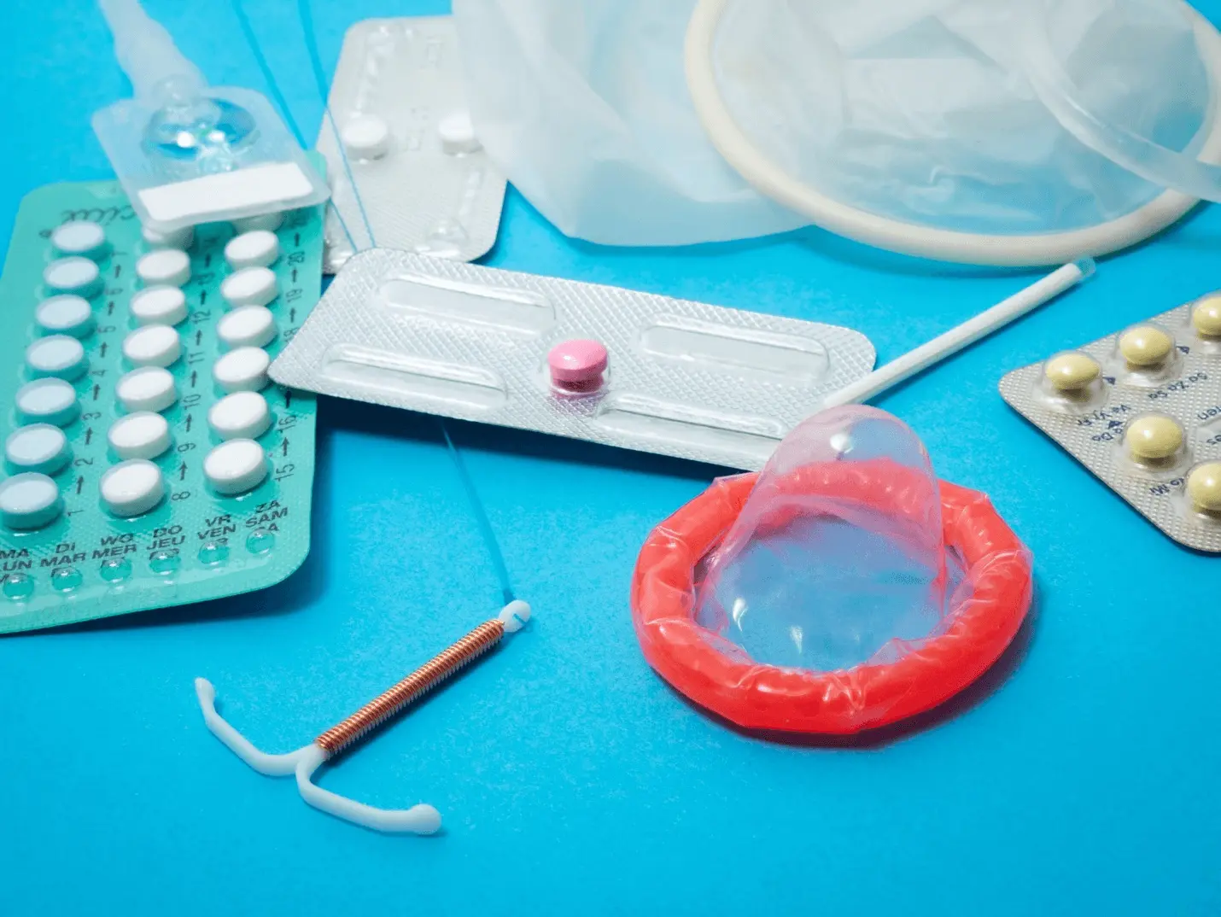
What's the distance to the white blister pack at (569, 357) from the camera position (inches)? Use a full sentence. Relative to the camera, the white blister pack at (569, 357) sits at a depth of 10.4in.
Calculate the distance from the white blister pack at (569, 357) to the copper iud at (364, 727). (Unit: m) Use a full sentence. The distance separating the white blister pack at (569, 357) and the copper iud at (364, 727) is roughly 0.058m.
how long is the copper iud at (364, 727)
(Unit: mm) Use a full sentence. The length of the copper iud at (364, 727) is about 35mm.
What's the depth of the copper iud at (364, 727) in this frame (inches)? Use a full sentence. Looking through the camera, the copper iud at (364, 727) is about 9.2in away.
